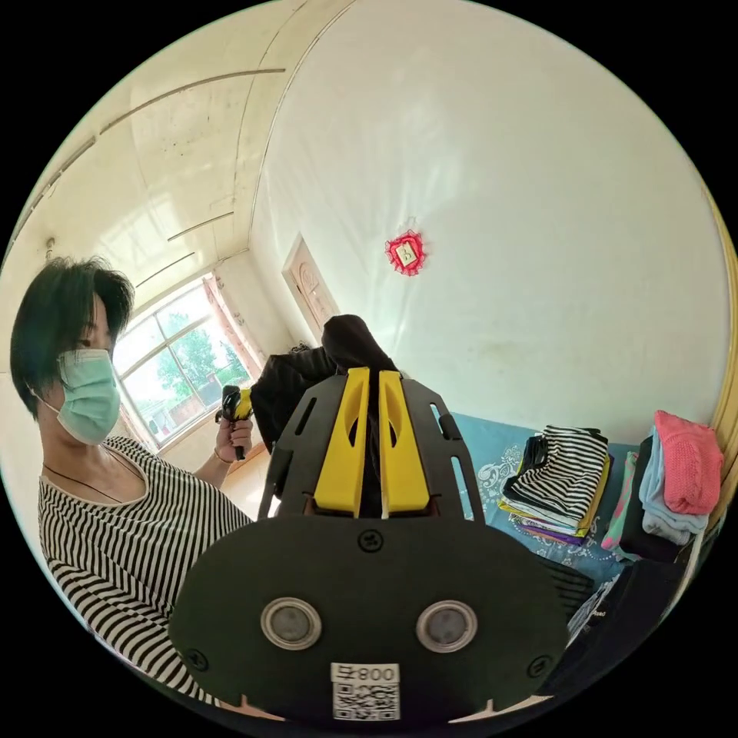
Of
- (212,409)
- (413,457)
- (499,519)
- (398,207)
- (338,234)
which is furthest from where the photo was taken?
(212,409)

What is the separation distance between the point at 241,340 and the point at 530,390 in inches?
179.52

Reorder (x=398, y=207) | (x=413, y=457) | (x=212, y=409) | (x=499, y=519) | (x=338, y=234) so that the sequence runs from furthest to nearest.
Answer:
(x=212, y=409), (x=338, y=234), (x=398, y=207), (x=499, y=519), (x=413, y=457)

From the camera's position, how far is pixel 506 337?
1.016 meters

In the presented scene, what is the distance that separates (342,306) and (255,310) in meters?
2.578

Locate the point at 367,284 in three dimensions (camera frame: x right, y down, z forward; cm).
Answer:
(-3.5, -75.6, 170.4)

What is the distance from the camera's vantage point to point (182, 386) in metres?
3.249

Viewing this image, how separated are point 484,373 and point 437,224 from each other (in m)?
0.927

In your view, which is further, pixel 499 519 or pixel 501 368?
pixel 501 368

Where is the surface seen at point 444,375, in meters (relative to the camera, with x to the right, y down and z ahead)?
(0.561, 0.005, 1.588)

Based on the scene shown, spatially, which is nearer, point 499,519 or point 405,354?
point 499,519

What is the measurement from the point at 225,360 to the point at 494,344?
4.493m

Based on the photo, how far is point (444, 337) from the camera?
138.6 cm

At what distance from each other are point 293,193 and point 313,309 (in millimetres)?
1703

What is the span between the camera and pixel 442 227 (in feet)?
3.072

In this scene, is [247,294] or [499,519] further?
[247,294]

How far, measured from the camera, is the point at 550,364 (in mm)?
876

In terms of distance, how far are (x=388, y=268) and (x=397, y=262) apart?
116mm

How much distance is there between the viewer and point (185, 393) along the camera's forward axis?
3.296 m

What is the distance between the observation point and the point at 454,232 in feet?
2.980

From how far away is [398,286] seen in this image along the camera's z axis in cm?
144.8

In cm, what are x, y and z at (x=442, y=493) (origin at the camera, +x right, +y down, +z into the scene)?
(2.3, 3.8, 6.1)

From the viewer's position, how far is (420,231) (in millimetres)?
1045
